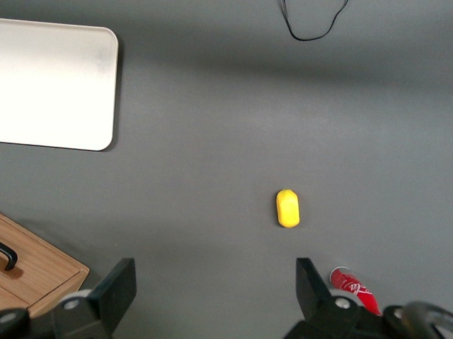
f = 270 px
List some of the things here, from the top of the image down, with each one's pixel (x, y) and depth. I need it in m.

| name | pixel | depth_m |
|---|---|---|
| white tray | [57, 81] | 0.601 |
| yellow block | [287, 200] | 0.567 |
| wooden box | [42, 274] | 0.538 |
| red soda can | [340, 277] | 0.583 |

